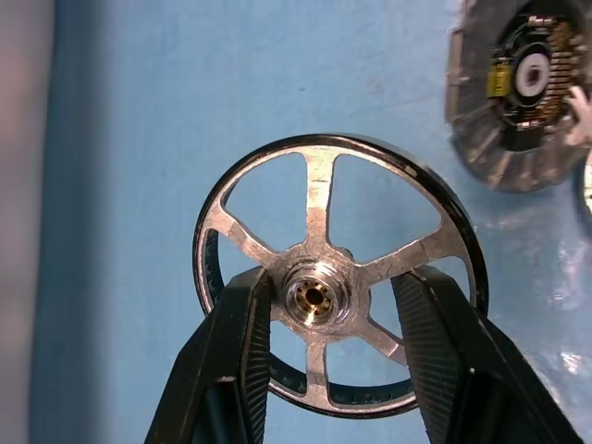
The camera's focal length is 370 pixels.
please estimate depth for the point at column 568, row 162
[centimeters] That's 16.1 centimeters.
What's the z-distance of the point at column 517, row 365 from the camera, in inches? About 2.5 inches.
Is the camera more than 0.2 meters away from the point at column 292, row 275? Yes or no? No.
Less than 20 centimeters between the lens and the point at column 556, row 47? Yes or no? Yes.
